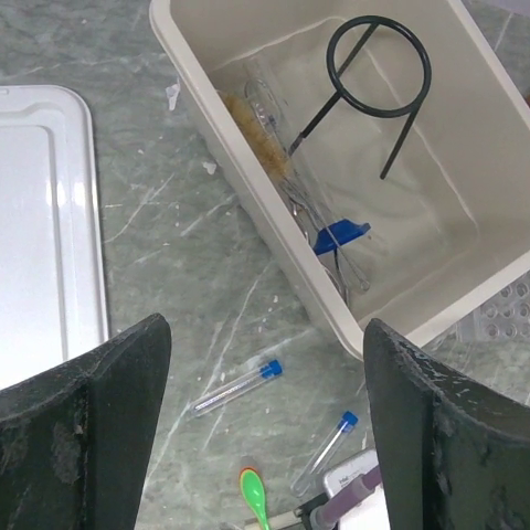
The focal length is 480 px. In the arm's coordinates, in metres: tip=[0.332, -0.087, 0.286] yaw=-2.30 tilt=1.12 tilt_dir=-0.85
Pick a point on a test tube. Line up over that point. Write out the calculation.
Test tube: at (258, 375)
Where the gripper would land: (206, 354)
Offset right in the image ≈ 0.045 m
Offset up in the image ≈ -0.017 m
Image right, in the arm's axes = (cos(yaw), sin(yaw)) = (cos(-2.30), sin(-2.30)) = (-0.666, -0.746)
Image up, in the arm's axes = (-sin(yaw), cos(yaw)) = (0.746, -0.666)
Move = offset right × image right + offset up × image up = 0.045 × (-0.666, -0.746) + (-0.017) × (0.746, -0.666) = (-0.043, -0.022) m
New position = tip + move = (0.332, -0.087) + (-0.043, -0.022) = (0.289, -0.109) m
Distance to move = √((-0.043)² + (-0.022)²) = 0.048 m
Already lined up (within 0.02 m)? 0.048 ≥ 0.02, so no
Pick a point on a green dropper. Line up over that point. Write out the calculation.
Green dropper: at (250, 479)
Where the gripper would land: (206, 354)
Offset right in the image ≈ 0.038 m
Offset up in the image ≈ -0.101 m
Image right, in the arm's axes = (cos(yaw), sin(yaw)) = (cos(-2.30), sin(-2.30)) = (-0.666, -0.746)
Image up, in the arm's axes = (-sin(yaw), cos(yaw)) = (0.746, -0.666)
Move = offset right × image right + offset up × image up = 0.038 × (-0.666, -0.746) + (-0.101) × (0.746, -0.666) = (-0.101, 0.039) m
New position = tip + move = (0.332, -0.087) + (-0.101, 0.039) = (0.231, -0.048) m
Distance to move = √((-0.101)² + 0.039²) = 0.108 m
Already lined up (within 0.02 m)? 0.108 ≥ 0.02, so no
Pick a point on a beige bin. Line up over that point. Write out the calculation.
Beige bin: at (474, 210)
Where the gripper would land: (206, 354)
Offset right in the image ≈ 0.232 m
Offset up in the image ≈ 0.131 m
Image right, in the arm's axes = (cos(yaw), sin(yaw)) = (cos(-2.30), sin(-2.30)) = (-0.666, -0.746)
Image up, in the arm's axes = (-sin(yaw), cos(yaw)) = (0.746, -0.666)
Move = offset right × image right + offset up × image up = 0.232 × (-0.666, -0.746) + 0.131 × (0.746, -0.666) = (-0.057, -0.260) m
New position = tip + move = (0.332, -0.087) + (-0.057, -0.260) = (0.275, -0.347) m
Distance to move = √((-0.057)² + (-0.260)²) = 0.266 m
Already lined up (within 0.02 m)? 0.266 ≥ 0.02, so no
